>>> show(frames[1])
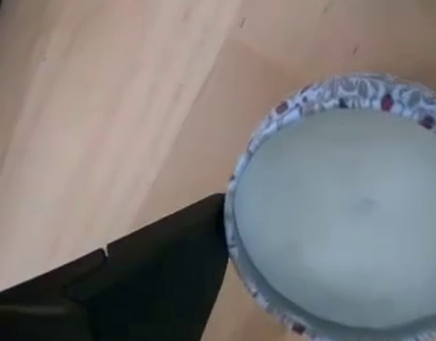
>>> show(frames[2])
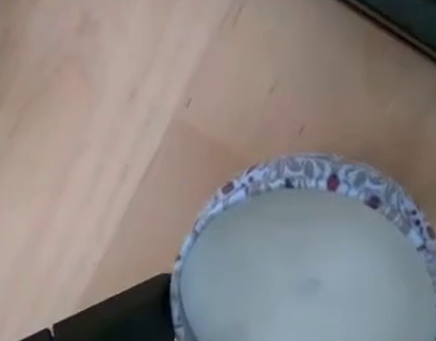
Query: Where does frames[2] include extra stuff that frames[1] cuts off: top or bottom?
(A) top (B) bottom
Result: (A) top
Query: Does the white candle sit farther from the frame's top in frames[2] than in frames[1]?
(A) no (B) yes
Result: (B) yes
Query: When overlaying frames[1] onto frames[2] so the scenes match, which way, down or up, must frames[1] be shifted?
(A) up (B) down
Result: (B) down
